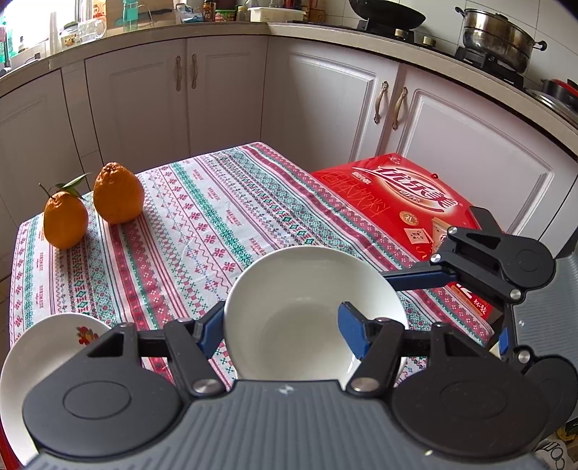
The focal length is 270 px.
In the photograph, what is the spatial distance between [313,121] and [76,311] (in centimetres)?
99.2

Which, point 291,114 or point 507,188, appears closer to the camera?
point 507,188

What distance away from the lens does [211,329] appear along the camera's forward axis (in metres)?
0.114

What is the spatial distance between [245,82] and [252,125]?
0.235 meters

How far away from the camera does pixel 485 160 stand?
1.814ft

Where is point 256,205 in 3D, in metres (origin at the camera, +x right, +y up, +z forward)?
(-0.047, 0.060, 0.423)

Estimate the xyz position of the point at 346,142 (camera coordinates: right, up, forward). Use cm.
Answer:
(21.7, 35.9, 90.1)

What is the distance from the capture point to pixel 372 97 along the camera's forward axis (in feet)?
2.389

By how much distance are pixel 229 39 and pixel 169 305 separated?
1042mm

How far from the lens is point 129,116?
79.3 cm

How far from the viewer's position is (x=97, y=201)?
30.9cm

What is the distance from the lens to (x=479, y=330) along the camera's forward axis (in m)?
0.284

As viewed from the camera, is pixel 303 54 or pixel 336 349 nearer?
pixel 336 349

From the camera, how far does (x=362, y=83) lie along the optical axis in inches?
28.76

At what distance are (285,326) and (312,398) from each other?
0.122 meters

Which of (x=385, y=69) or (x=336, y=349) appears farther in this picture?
(x=385, y=69)

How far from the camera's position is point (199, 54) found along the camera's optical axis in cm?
80.3

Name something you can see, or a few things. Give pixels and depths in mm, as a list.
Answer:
- plain white bowl (289, 289): 177 mm
